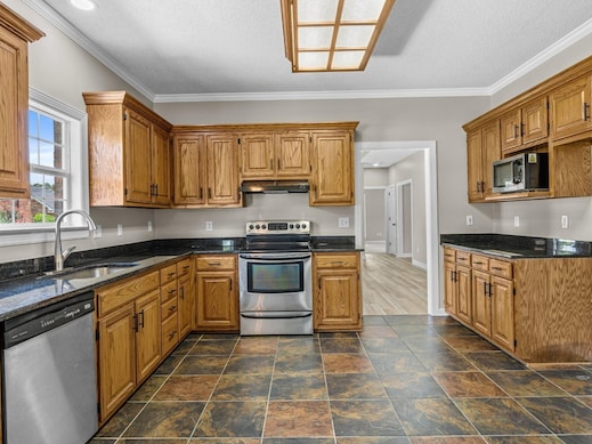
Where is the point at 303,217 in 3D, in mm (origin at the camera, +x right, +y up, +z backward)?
(96, 58, -4385)

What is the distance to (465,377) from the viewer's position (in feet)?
9.15

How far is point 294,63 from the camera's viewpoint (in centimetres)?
307

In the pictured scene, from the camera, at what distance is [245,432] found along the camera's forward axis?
83.6 inches

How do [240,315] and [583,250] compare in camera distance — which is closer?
[583,250]

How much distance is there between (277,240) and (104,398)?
251 centimetres

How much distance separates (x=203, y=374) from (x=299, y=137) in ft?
8.51

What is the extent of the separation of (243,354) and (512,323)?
234 centimetres

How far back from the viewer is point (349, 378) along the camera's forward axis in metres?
2.79

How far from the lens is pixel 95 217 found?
10.0 ft

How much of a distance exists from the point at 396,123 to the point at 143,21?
2.99 m

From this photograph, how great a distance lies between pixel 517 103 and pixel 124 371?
3938mm

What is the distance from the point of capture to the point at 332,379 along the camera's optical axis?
2.77 metres

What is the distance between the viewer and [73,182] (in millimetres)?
2924

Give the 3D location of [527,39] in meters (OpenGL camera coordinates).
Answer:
(2.04, 1.61, -3.16)

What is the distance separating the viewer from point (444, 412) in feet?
7.56

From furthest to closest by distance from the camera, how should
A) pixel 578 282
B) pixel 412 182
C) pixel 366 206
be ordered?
pixel 366 206, pixel 412 182, pixel 578 282

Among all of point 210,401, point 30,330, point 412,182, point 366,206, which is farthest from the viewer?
point 366,206

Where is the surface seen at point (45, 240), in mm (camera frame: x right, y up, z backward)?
(-1760, -127, -2468)

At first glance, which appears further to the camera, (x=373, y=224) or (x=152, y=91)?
(x=373, y=224)

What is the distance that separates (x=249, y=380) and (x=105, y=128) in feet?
7.77

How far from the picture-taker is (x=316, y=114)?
4398 mm
